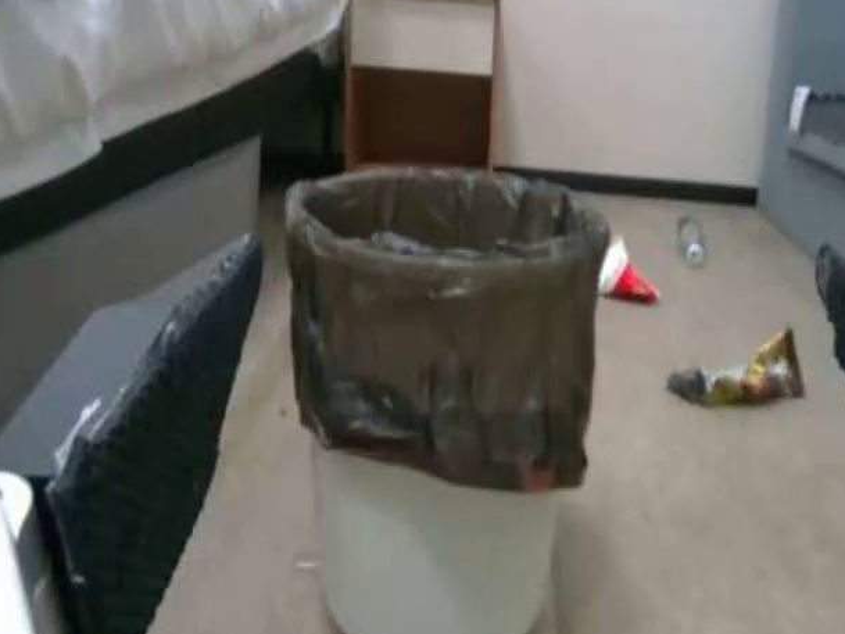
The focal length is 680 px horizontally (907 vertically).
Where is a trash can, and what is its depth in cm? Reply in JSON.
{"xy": [443, 283], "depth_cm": 41.9}
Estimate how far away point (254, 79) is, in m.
1.24
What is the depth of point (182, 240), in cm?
102.4
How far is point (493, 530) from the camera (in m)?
0.47
